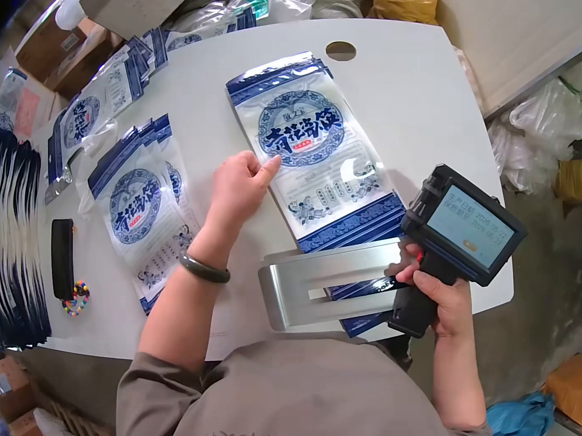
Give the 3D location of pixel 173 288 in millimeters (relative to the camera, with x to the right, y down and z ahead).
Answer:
(-137, 76, 265)

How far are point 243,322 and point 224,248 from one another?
136 mm

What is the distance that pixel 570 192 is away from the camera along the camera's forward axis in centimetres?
76.0

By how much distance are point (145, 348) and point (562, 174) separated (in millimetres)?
1794

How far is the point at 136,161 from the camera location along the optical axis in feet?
1.277

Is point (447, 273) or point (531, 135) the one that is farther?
point (531, 135)

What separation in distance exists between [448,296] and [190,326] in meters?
0.298

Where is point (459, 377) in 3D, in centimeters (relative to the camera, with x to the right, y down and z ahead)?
(21.5, 21.0, 23.7)

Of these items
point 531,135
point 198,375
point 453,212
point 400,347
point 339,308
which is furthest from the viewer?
point 531,135

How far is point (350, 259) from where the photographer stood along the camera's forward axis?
33.0 cm

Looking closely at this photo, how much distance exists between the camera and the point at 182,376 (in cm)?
24.3

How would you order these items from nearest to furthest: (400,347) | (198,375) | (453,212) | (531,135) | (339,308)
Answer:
(453,212) < (198,375) < (339,308) < (400,347) < (531,135)

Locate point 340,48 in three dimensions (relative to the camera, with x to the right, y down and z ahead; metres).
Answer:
(0.076, -0.316, 0.393)

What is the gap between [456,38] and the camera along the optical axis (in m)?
0.828

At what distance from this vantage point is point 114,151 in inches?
15.47

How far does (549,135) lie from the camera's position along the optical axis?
1.712 ft

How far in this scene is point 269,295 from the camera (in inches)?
12.91

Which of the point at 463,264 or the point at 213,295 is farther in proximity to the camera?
the point at 213,295

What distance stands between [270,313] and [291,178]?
185 millimetres

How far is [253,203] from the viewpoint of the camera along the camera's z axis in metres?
0.309

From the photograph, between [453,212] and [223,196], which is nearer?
[453,212]

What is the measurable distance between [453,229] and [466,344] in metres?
0.158

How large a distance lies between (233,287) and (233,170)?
0.561 feet
